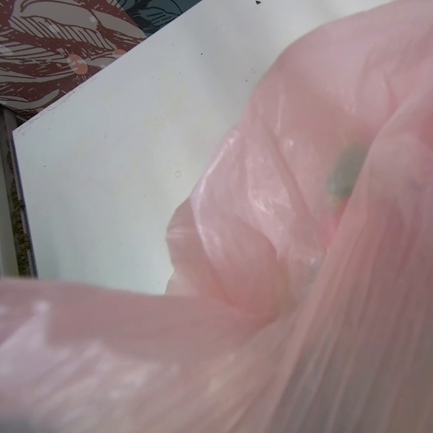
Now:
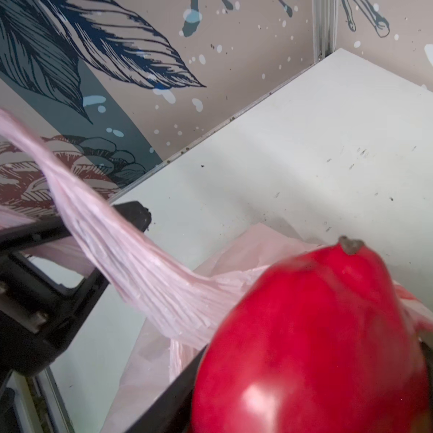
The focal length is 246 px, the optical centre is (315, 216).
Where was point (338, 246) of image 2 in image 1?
moved
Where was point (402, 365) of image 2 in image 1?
moved
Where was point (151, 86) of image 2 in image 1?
out of view
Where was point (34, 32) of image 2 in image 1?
out of view
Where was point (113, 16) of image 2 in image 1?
out of view
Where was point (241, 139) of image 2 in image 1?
out of view
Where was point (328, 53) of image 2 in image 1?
out of view
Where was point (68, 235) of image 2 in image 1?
moved
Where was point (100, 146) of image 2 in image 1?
out of view
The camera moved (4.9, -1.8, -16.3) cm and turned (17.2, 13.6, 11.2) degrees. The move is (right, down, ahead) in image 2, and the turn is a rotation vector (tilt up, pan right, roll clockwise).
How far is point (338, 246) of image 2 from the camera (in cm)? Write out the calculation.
Match in image 1: it moved, so can't triangulate
Estimated depth ≈ 8.2 cm
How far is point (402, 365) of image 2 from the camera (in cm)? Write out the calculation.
Match in image 1: it moved, so can't triangulate
Estimated depth ≈ 6.7 cm
